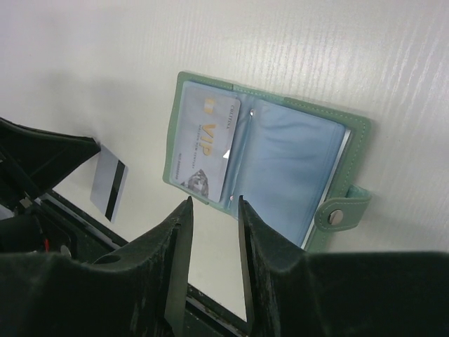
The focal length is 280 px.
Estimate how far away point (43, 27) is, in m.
0.35
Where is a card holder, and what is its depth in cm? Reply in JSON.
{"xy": [295, 152], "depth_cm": 18.4}
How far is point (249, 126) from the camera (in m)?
0.20
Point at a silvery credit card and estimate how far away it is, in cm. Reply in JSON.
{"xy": [208, 111], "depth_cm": 21.9}
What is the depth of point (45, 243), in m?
0.44
